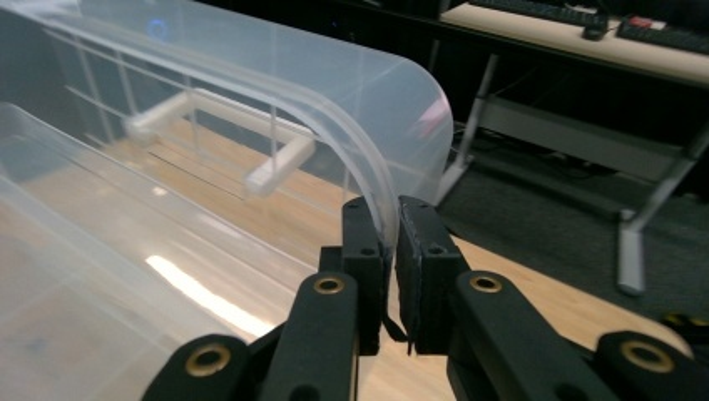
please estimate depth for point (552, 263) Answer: 1369 millimetres
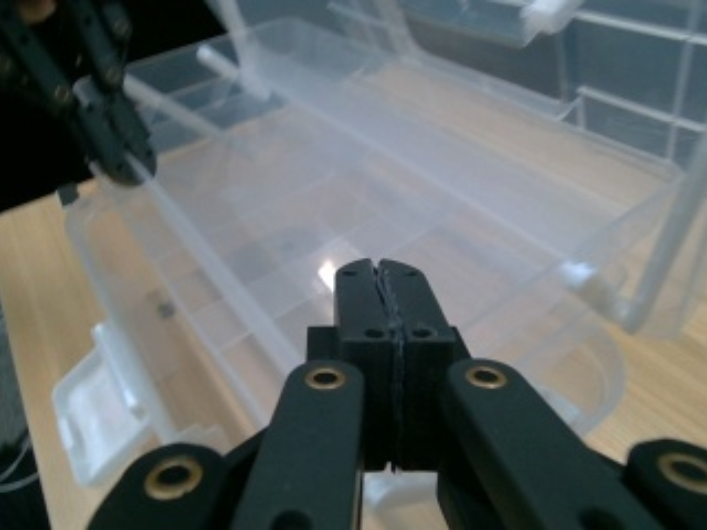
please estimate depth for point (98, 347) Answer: 240 millimetres
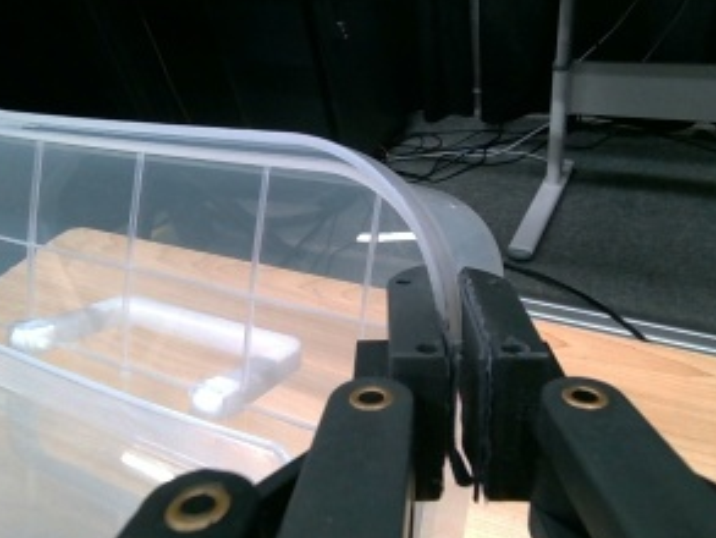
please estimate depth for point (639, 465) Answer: 55 millimetres
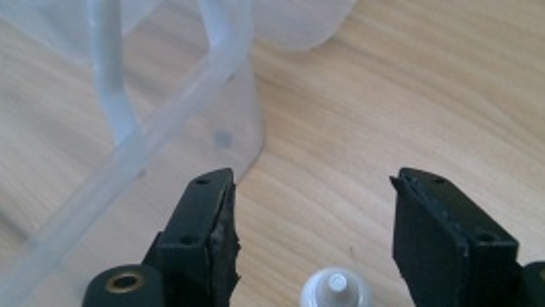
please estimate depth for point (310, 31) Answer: 324 millimetres
